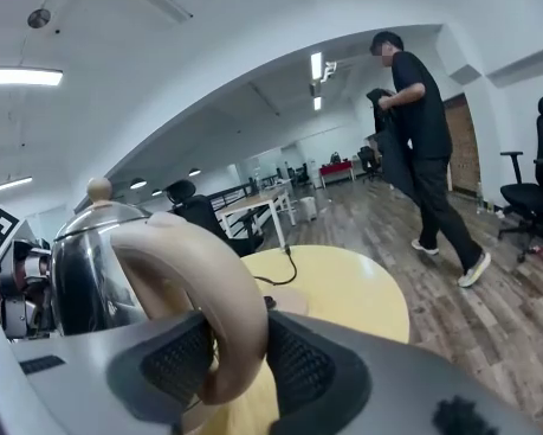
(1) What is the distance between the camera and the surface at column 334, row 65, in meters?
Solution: Around 2.966 m.
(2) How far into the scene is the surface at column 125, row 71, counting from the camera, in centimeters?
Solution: Around 175.1 cm.
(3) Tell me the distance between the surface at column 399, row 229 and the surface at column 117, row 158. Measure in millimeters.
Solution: Around 4361 mm.
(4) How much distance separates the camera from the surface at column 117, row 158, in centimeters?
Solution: Around 233.3 cm.
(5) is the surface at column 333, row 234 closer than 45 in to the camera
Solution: No.
